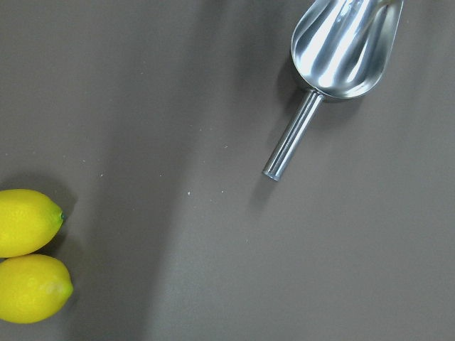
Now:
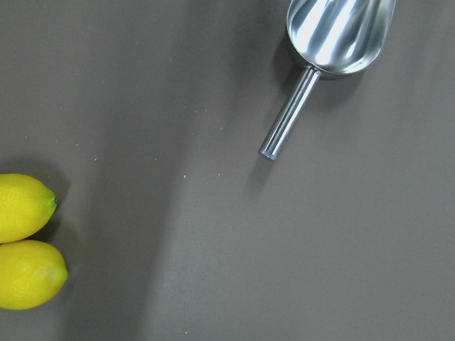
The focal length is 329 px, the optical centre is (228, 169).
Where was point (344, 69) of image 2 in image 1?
[346, 92]
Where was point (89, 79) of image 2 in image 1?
[97, 96]
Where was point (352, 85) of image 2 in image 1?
[353, 106]
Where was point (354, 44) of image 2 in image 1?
[356, 67]
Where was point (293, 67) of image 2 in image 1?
[297, 89]
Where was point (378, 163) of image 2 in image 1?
[378, 182]
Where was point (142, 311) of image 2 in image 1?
[145, 325]
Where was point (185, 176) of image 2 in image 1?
[189, 193]
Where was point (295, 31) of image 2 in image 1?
[299, 55]
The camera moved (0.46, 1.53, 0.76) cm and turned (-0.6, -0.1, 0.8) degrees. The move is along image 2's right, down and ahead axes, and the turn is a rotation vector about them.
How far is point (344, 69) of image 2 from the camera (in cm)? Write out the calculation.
Same point in image 1: (346, 92)
Lens distortion: small
With the camera's turn undone = (346, 92) rotated by (0.6, 0.1, -0.8) degrees = (346, 87)
Parallax in y = 87 - 69 = 18 px
Pixels from centre = 87 - 169 = -82 px
Depth = (focal length * move down - pixels from centre * move ahead) / parallax = (329 * 1.53 - (-82) * 0.76) / 18 = (503.37 - (-62.32)) / 18 = 565.69 / 18 = 31.4 cm
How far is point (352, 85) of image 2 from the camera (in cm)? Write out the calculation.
Same point in image 1: (353, 106)
Lens distortion: small
With the camera's turn undone = (353, 106) rotated by (0.6, 0.1, -0.8) degrees = (353, 101)
Parallax in y = 101 - 85 = 16 px
Pixels from centre = 101 - 169 = -68 px
Depth = (focal length * move down - pixels from centre * move ahead) / parallax = (329 * 1.53 - (-68) * 0.76) / 16 = (503.37 - (-51.68)) / 16 = 555.05 / 16 = 34.7 cm
